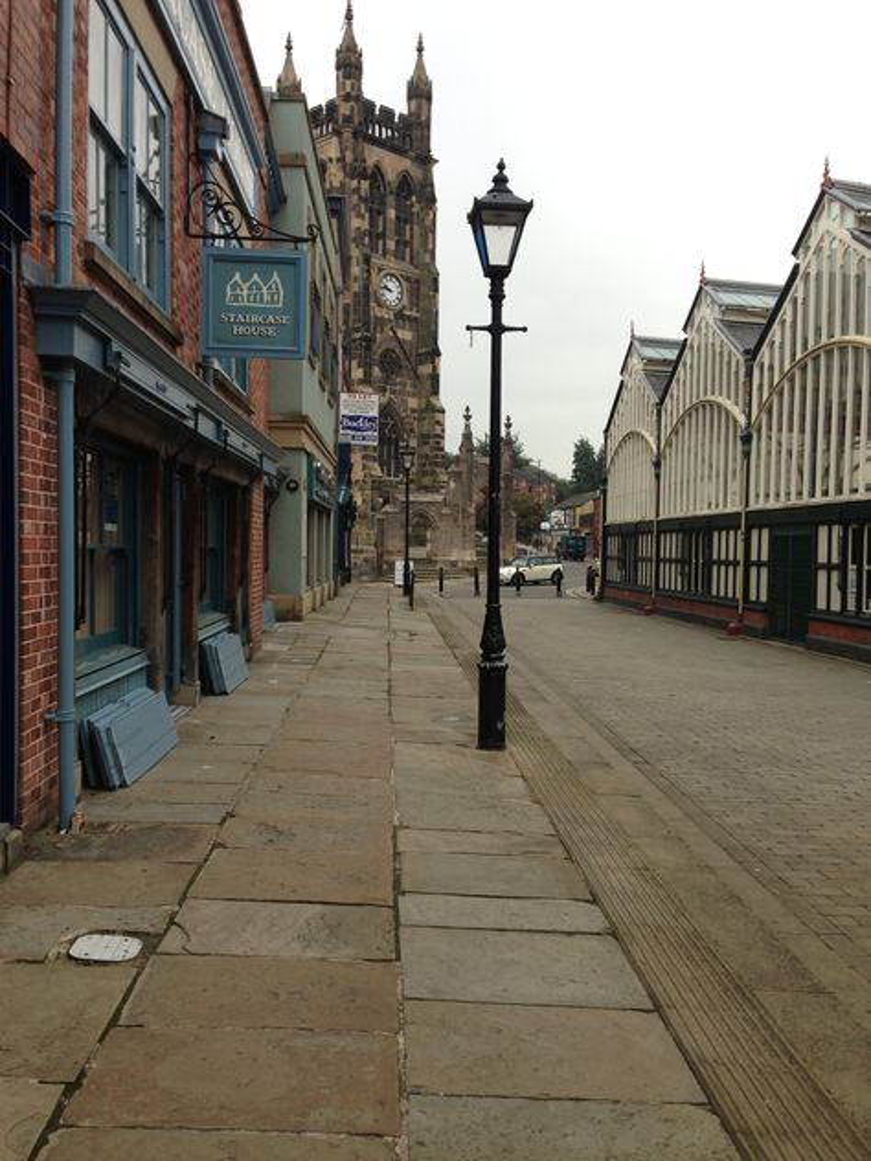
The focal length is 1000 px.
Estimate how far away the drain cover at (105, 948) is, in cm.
431.6
